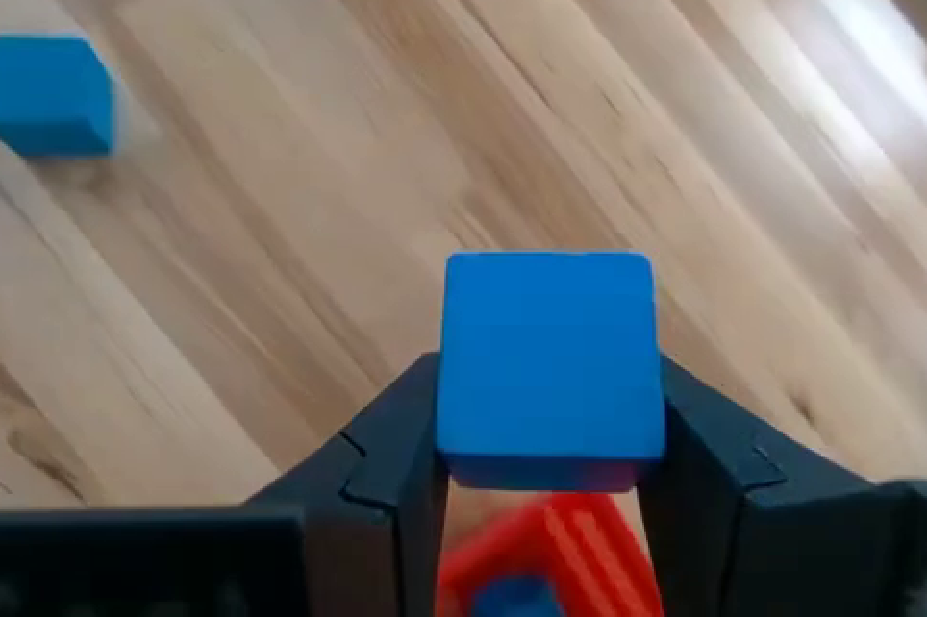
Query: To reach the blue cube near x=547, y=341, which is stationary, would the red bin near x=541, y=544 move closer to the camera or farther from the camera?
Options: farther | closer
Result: closer
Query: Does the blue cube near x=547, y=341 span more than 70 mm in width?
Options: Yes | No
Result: No
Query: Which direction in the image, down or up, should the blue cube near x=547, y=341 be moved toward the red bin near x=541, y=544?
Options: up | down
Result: down
